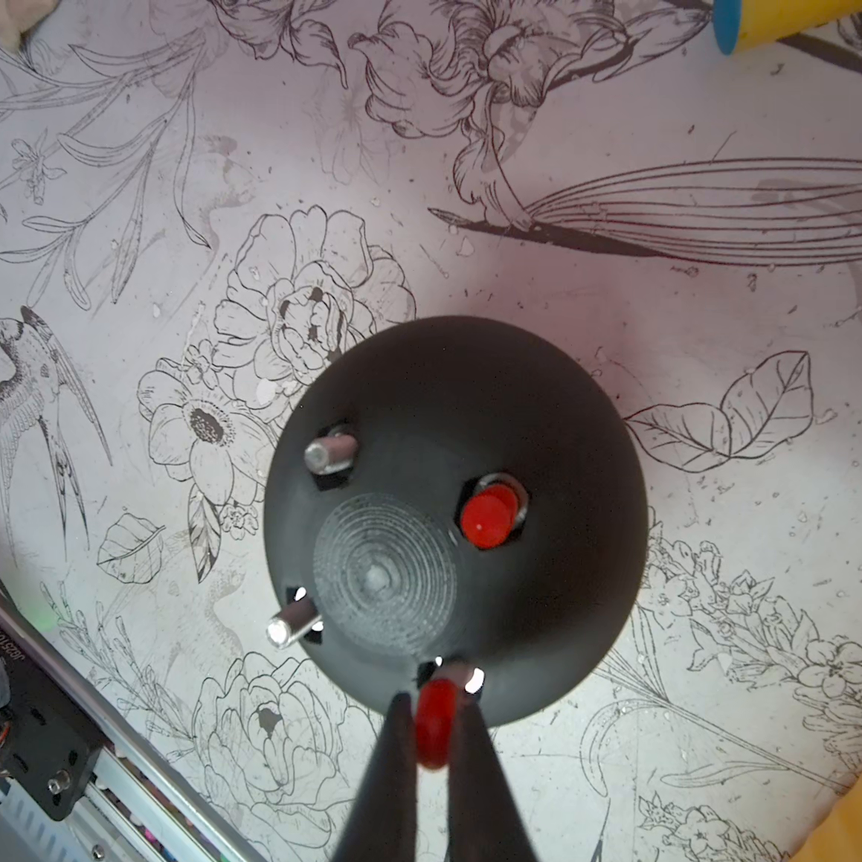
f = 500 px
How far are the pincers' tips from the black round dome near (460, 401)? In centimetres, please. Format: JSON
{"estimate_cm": 6.3}
